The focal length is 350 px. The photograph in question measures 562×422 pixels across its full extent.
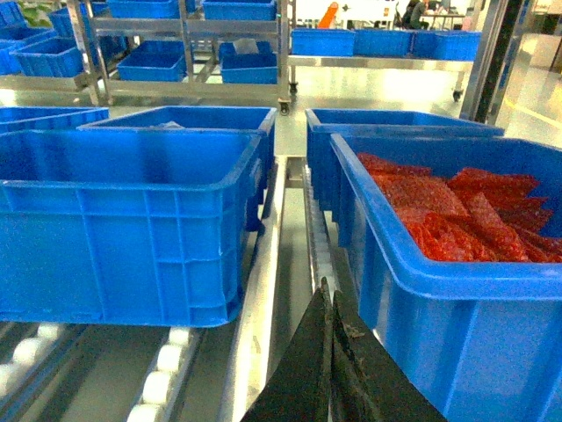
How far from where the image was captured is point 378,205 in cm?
28.6

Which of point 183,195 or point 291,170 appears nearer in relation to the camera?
point 183,195

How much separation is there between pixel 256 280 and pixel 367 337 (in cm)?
38.6

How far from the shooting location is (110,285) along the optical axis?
0.358 meters

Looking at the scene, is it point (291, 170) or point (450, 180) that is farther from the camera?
point (291, 170)

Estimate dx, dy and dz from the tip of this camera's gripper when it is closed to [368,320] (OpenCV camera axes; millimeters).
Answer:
(70, 77, 243)

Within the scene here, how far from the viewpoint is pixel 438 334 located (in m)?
0.226

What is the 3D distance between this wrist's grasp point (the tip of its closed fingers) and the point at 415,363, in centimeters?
16.7

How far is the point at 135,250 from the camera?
341mm

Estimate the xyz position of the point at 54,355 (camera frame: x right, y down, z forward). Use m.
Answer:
(-0.248, 0.146, 0.373)

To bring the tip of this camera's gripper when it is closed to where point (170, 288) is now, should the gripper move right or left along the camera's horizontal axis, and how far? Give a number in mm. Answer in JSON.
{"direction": "left", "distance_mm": 128}

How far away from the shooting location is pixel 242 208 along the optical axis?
40.7cm

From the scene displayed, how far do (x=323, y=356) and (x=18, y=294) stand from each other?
41.0 centimetres

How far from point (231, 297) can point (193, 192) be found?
0.428 ft

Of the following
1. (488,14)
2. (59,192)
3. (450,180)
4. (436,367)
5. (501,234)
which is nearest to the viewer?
(436,367)

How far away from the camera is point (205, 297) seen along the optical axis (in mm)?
366

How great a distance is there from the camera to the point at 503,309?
204mm

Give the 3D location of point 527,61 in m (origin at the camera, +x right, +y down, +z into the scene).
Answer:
(0.571, -0.372, 0.833)

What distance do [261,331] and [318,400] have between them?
1.065ft

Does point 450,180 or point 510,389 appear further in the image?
point 450,180

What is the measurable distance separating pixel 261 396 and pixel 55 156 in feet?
2.413

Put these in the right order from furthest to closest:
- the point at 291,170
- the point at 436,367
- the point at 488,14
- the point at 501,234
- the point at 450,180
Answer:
the point at 291,170, the point at 488,14, the point at 450,180, the point at 501,234, the point at 436,367

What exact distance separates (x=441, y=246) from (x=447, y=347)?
0.134m

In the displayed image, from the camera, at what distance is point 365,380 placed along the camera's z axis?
65 millimetres

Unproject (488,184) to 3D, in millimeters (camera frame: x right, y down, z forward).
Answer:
(314, -53, 546)

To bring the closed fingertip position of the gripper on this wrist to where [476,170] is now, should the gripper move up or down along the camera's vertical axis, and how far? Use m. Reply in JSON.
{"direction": "up", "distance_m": 0.098}

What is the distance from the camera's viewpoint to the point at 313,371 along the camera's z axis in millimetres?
67
